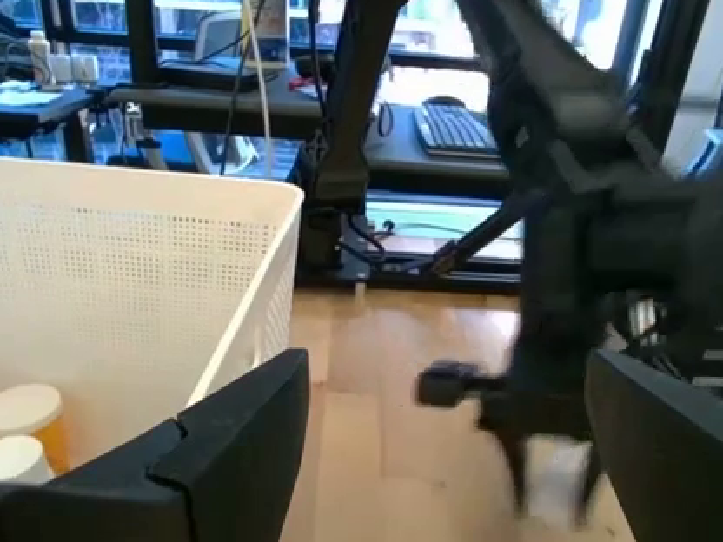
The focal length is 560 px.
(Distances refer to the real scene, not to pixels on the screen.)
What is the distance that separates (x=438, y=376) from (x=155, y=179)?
0.731ft

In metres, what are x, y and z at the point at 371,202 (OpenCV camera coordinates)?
(0.018, -0.121, 1.002)

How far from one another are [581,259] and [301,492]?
0.839 ft

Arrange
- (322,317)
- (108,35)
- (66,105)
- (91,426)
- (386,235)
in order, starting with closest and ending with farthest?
(91,426) → (322,317) → (386,235) → (66,105) → (108,35)

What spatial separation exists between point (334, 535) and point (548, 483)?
0.15 metres

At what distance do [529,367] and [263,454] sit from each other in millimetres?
268

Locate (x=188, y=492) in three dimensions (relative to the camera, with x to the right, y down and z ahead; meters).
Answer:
(-0.018, 0.024, 0.060)

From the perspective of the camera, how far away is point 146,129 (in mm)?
1035

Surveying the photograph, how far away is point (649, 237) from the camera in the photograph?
0.29m

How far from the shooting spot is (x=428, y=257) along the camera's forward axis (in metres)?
0.75

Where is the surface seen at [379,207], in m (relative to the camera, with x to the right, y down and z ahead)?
(0.033, -0.111, 0.989)

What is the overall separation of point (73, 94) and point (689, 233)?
2167 mm

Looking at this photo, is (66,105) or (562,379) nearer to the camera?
(562,379)

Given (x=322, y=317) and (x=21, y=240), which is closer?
(x=21, y=240)

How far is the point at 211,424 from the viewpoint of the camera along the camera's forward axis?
74 millimetres

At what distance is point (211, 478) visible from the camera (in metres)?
0.07

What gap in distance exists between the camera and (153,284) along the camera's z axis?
1.172ft

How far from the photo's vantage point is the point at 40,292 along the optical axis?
1.191 ft

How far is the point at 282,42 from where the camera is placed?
1.31 metres

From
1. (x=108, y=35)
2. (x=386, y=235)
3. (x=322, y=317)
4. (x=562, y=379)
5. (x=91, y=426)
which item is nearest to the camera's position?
(x=562, y=379)

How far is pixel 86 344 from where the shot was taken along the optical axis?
0.38 m

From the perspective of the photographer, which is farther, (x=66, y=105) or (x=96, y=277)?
(x=66, y=105)

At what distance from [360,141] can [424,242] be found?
26.3cm
